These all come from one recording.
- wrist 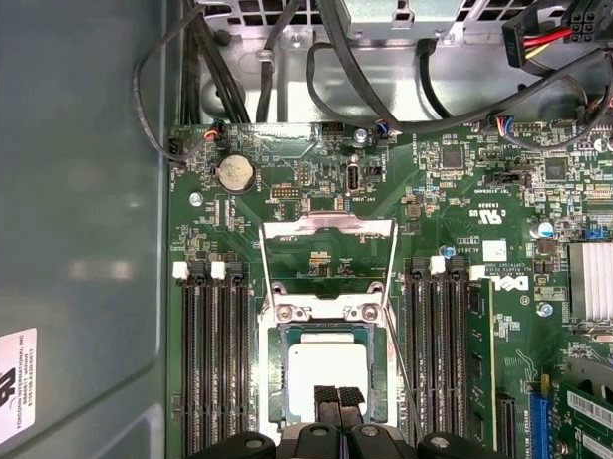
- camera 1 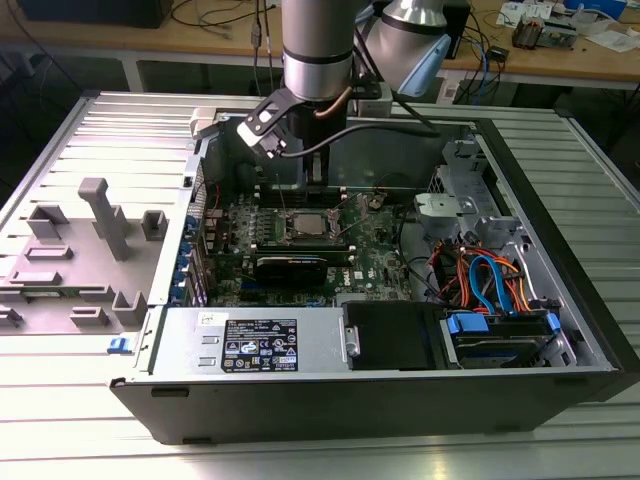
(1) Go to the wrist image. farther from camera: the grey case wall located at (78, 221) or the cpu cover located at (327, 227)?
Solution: the cpu cover
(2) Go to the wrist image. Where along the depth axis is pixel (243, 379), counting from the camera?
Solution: 217 millimeters
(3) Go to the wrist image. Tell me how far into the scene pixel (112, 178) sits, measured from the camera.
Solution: 172 millimeters
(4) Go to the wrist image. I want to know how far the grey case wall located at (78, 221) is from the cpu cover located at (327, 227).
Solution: 124 millimeters
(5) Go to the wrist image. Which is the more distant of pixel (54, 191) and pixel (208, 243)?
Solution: pixel (208, 243)
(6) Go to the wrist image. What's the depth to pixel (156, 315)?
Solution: 216 millimeters
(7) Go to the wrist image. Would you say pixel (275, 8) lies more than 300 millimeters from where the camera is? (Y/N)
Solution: N
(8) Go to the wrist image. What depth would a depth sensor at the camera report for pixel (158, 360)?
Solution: 214 millimeters
